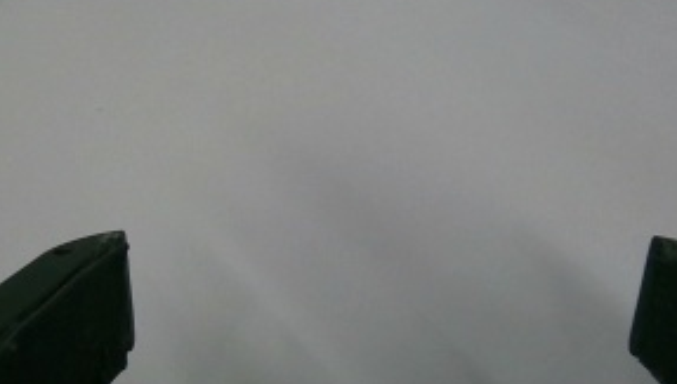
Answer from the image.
Prompt: Taking the point at (605, 206) as the closer one, how much farther is the point at (255, 29)? In cm, please. No need to be exact.
Response: roughly 5 cm

Prompt: distance from camera to the point at (312, 173)? In cm, please. No need to be exact.
Response: roughly 16 cm

Prompt: i need the depth for the point at (300, 232)
In cm, please. No need to be exact.
Response: roughly 15 cm

Prompt: More than 7 cm between the camera and the point at (38, 184)?
Response: yes

Prompt: what is distance of the point at (647, 163) to the camera
In cm, please. No need to be exact.
Response: roughly 16 cm

Prompt: How far are the point at (38, 184) and the point at (647, 163) from each other? In cm, please. No need to be exact.
Response: roughly 19 cm

